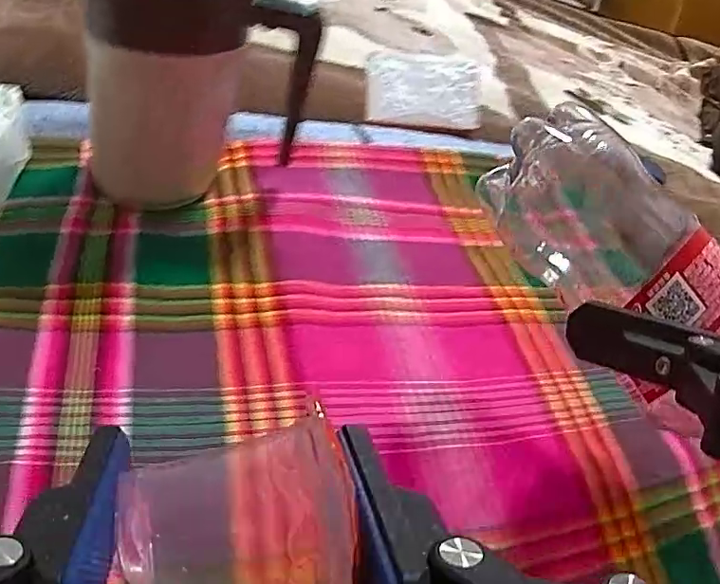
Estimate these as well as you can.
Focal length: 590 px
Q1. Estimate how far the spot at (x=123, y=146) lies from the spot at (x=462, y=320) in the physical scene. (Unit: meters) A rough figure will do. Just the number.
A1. 0.19

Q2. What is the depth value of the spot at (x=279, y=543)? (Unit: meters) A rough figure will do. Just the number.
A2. 0.09

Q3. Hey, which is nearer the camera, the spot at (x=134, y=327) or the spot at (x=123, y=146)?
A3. spot at (x=134, y=327)

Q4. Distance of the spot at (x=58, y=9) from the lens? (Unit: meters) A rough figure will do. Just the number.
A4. 0.57

